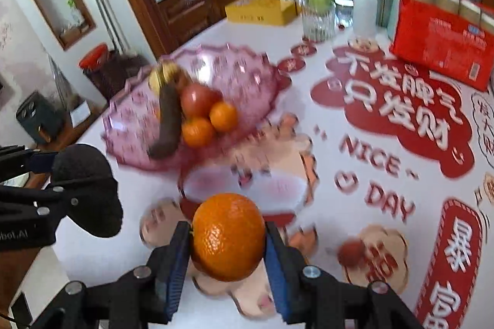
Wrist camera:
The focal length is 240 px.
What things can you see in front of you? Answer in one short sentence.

I can see a table with a printed cover, a pink bowl of fruit, an orange at my gripper, a small reddish round item, a drinking glass, a yellow box and a red package.

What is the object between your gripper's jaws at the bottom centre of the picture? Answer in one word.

Orange

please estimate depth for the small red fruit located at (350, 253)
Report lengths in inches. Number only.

7.8

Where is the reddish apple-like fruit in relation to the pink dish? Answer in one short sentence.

It is in the pink dish, next to some smaller orange fruits.

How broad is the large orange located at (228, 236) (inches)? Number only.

1.4

